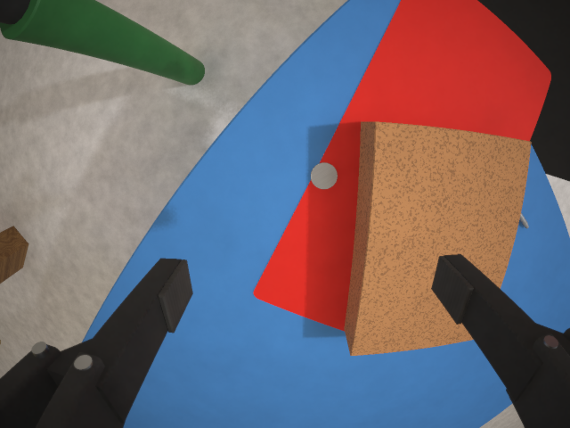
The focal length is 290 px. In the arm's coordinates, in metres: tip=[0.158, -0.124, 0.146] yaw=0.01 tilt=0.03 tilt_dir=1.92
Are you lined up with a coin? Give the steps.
Coin: at (323, 176)
Where the gripper would land: (301, 182)
Gap right in the picture ~ 0.019 m
Gap up in the picture ~ 0.007 m
Picture right, in the arm's axes = (cos(yaw), sin(yaw)) = (cos(0.01), sin(0.01)) = (1.000, 0.010)
Picture up, in the arm's axes = (-sin(yaw), cos(yaw)) = (-0.010, 1.000)
Move = gap right * picture right + gap up * picture up = 0.019 * (1.000, 0.010) + 0.007 * (-0.010, 1.000) = (0.019, 0.007) m
Goal = tip + move = (0.158, -0.124) + (0.019, 0.007) = (0.177, -0.117) m
Length of the move = sqrt(0.019**2 + 0.007**2) = 0.02025 m
Lined up (within 0.02 m)? 0.02025 >= 0.02, so no
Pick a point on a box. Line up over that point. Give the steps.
Box: at (423, 221)
Where the gripper would land: (301, 182)
Gap right in the picture ~ 0.099 m
Gap up in the picture ~ -0.021 m
Picture right, in the arm's axes = (cos(yaw), sin(yaw)) = (cos(0.01), sin(0.01)) = (1.000, 0.010)
Picture up, in the arm's axes = (-sin(yaw), cos(yaw)) = (-0.010, 1.000)
Move = gap right * picture right + gap up * picture up = 0.099 * (1.000, 0.010) + (-0.021) * (-0.010, 1.000) = (0.099, -0.020) m
Goal = tip + move = (0.158, -0.124) + (0.099, -0.020) = (0.257, -0.144) m
Length of the move = sqrt(0.099**2 + (-0.020)**2) = 0.101 m
Already lined up (within 0.02 m)? 0.101 >= 0.02, so no
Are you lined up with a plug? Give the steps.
Plug: at (524, 221)
Where the gripper would land: (301, 182)
Gap right in the picture ~ 0.264 m
Gap up in the picture ~ -0.038 m
Picture right, in the arm's axes = (cos(yaw), sin(yaw)) = (cos(0.01), sin(0.01)) = (1.000, 0.010)
Picture up, in the arm's axes = (-sin(yaw), cos(yaw)) = (-0.010, 1.000)
Move = gap right * picture right + gap up * picture up = 0.264 * (1.000, 0.010) + (-0.038) * (-0.010, 1.000) = (0.264, -0.035) m
Goal = tip + move = (0.158, -0.124) + (0.264, -0.035) = (0.422, -0.159) m
Length of the move = sqrt(0.264**2 + (-0.035)**2) = 0.266 m
Lined up (within 0.02 m)? 0.266 >= 0.02, so no
